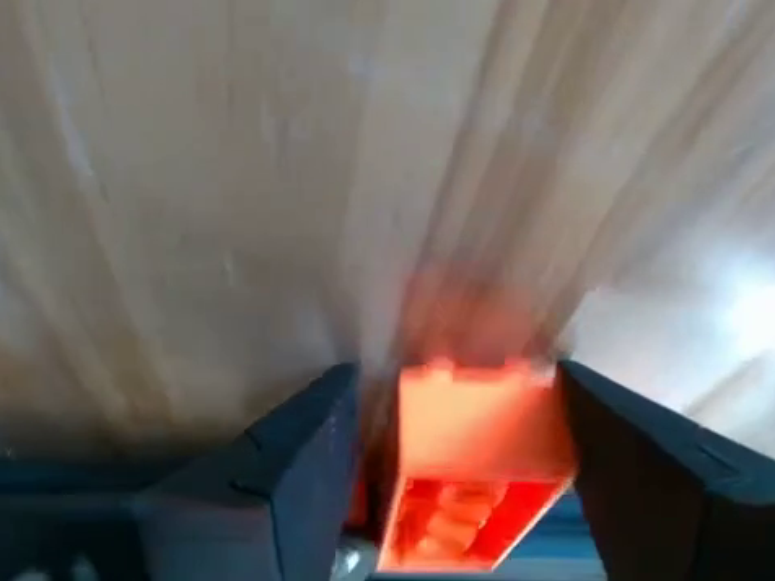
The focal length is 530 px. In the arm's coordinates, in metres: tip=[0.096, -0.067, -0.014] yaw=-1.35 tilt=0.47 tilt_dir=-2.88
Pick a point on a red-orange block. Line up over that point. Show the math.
Red-orange block: pixel (472, 456)
Going straight down, the gripper lands at: (460, 384)
Offset right in the image ≈ 0.000 m
Offset up in the image ≈ 0.006 m (measured parallel to the ground, though from here the point appears below the landing spot)
Image right, in the arm's axes = (cos(yaw), sin(yaw)) = (cos(-1.35), sin(-1.35)) = (0.219, -0.976)
Image up, in the arm's axes = (-sin(yaw), cos(yaw)) = (0.976, 0.219)
Move = offset right × image right + offset up × image up = 0.000 × (0.219, -0.976) + 0.006 × (0.976, 0.219) = (0.006, 0.001) m
New position = tip + move = (0.096, -0.067) + (0.006, 0.001) = (0.102, -0.066) m
Distance to move = √(0.006² + 0.001²) = 0.006 m
Lined up before moving (within 0.02 m)? 0.006 < 0.02, so yes
